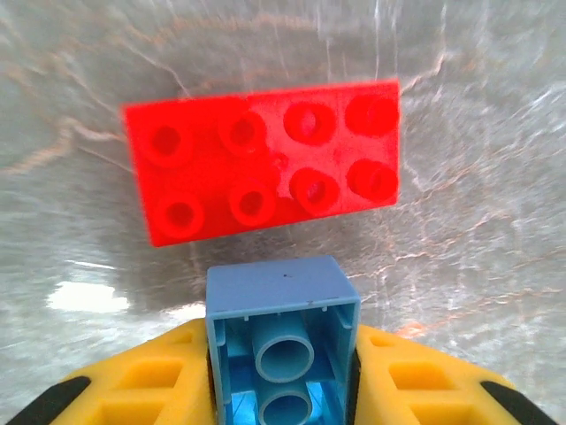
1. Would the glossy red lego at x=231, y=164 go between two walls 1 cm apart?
No
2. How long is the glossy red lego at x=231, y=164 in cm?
6.2 cm
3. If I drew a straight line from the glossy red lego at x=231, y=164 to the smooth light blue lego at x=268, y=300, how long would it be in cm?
3.1 cm
